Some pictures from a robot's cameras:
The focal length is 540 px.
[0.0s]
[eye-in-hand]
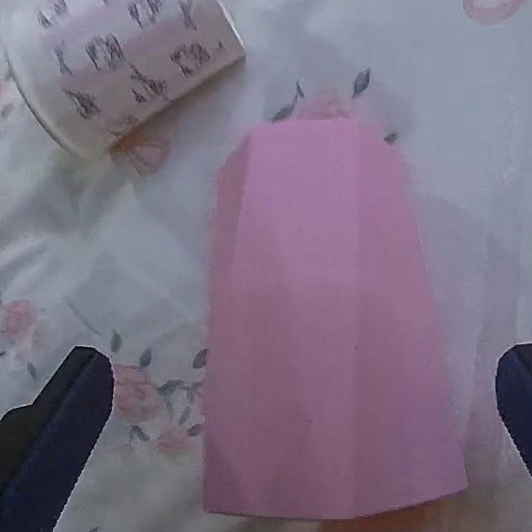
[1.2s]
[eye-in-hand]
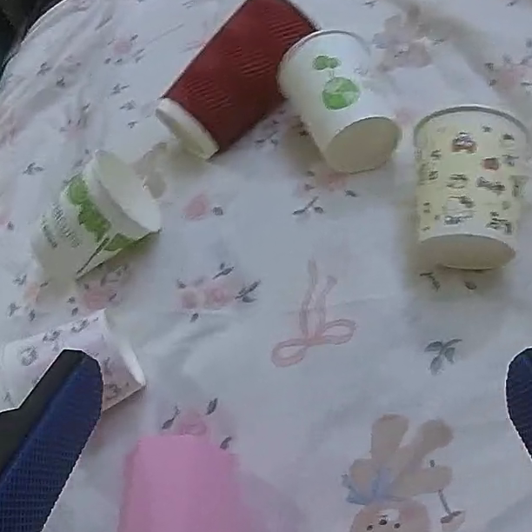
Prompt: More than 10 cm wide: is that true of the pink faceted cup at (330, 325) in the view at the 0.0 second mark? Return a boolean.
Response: false

